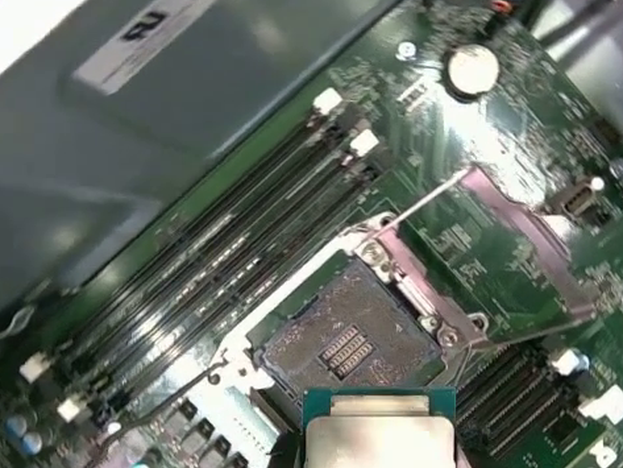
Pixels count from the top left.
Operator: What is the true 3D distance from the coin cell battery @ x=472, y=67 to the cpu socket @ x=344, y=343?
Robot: The distance is about 12.2 cm.
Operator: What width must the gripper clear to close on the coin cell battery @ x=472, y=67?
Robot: 2.3 cm or so.
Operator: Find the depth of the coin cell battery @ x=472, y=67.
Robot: Roughly 20.7 cm.
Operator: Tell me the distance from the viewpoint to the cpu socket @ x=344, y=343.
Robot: 21.3 cm.
